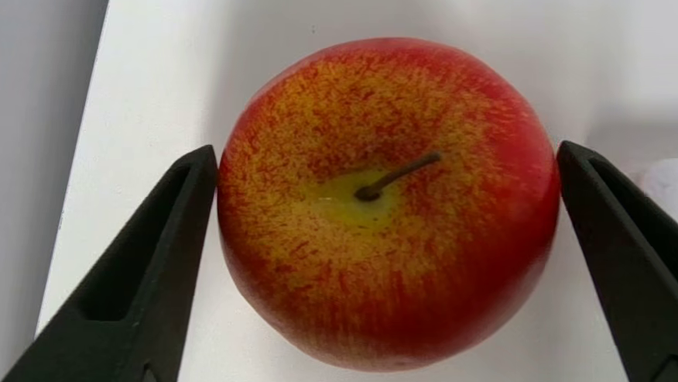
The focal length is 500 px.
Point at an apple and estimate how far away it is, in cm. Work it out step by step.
Pixel: (368, 192)
Endpoints: (218, 204), (558, 204)
Span in pixels = 558 − 218 = 340 px
Physical span ≈ 7.3 cm
Depth = focal length × physical span / span in pixels = 500 × 7.3 / 340 = 10.7 cm
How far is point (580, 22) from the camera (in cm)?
17.3
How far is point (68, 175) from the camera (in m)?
0.191
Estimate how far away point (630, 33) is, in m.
0.171
